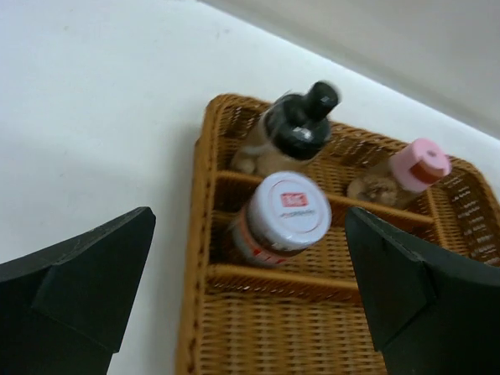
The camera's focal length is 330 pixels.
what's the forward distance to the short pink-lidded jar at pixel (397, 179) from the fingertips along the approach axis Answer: 13.3cm
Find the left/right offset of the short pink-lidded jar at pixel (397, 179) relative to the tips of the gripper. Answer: Right: 15.0cm
